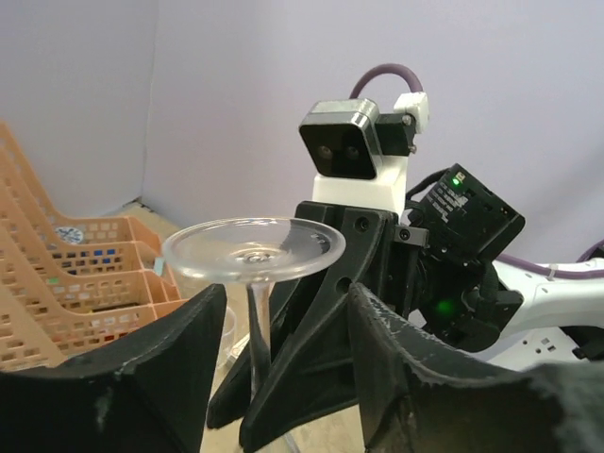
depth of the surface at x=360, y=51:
0.631 metres
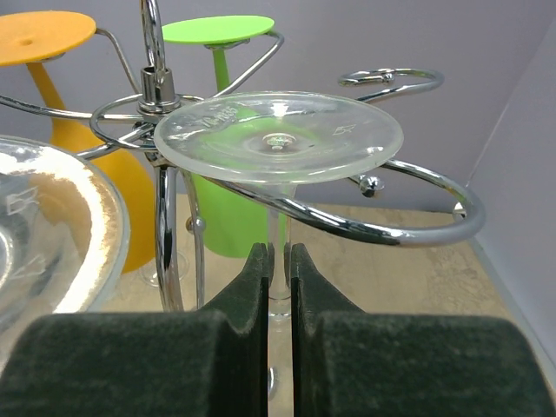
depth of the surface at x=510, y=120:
0.559 metres
